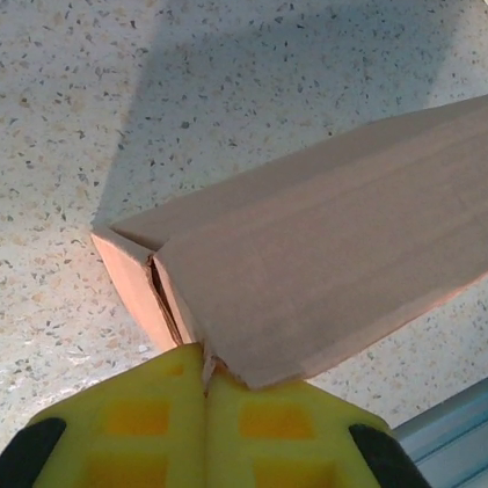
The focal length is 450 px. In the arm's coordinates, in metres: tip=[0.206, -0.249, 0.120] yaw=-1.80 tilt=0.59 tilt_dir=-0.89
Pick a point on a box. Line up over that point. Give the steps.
Box: at (297, 261)
Spot straight below the gripper: (117, 288)
Error right in the picture: about 0.019 m
Error up in the picture: about 0.023 m
Picture right, in the arm's axes = (cos(yaw), sin(yaw)) = (cos(-1.80), sin(-1.80)) = (-0.227, -0.974)
Picture up, in the arm's axes = (-sin(yaw), cos(yaw)) = (0.974, -0.227)
Move = error right * picture right + error up * picture up = 0.019 * (-0.227, -0.974) + 0.023 * (0.974, -0.227) = (0.018, -0.024) m
Goal = tip + move = (0.206, -0.249) + (0.018, -0.024) = (0.224, -0.273) m
Distance to move = sqrt(0.018^2 + (-0.024)^2) = 0.030 m
Lined up before moving (within 0.02 m)? 0.030 >= 0.02, so no
